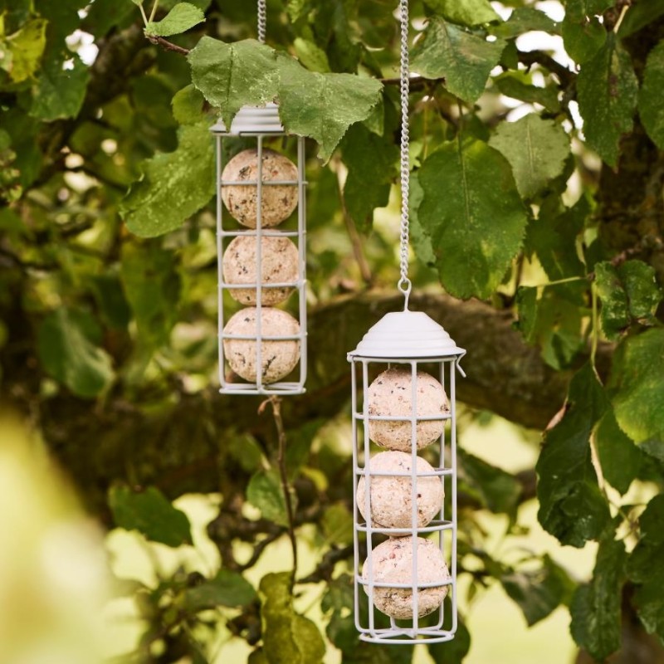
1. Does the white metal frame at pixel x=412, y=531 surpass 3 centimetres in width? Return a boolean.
true
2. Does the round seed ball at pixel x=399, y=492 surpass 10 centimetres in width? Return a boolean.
false
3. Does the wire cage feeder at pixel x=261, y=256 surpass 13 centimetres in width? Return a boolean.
false
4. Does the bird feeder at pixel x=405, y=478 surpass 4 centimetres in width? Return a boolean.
true
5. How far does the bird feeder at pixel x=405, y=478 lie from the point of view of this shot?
Somewhere near 126.5 centimetres.
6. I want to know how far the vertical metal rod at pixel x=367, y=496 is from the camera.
About 127.4 centimetres.
